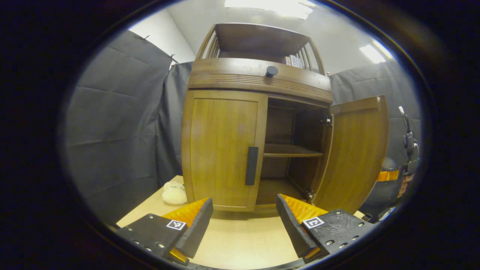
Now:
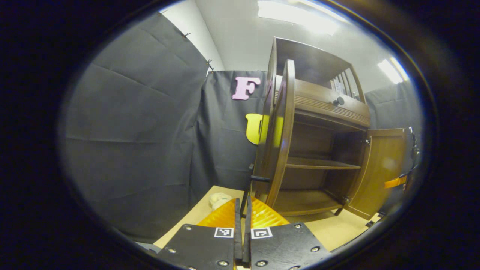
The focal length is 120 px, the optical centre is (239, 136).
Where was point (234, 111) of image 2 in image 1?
hidden
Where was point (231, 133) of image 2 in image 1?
hidden
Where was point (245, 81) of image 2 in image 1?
hidden
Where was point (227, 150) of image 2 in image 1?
hidden
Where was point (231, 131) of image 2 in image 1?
hidden
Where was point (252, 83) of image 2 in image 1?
hidden
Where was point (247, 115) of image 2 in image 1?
hidden
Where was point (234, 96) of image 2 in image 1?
hidden
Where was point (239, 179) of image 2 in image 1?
hidden
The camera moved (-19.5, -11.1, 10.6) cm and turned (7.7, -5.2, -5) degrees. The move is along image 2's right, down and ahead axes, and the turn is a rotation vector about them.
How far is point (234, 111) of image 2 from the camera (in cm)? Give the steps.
Same point in image 1: hidden, so can't triangulate
Depth: about 115.5 cm
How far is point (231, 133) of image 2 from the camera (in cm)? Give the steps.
Same point in image 1: hidden, so can't triangulate
Depth: about 111.4 cm
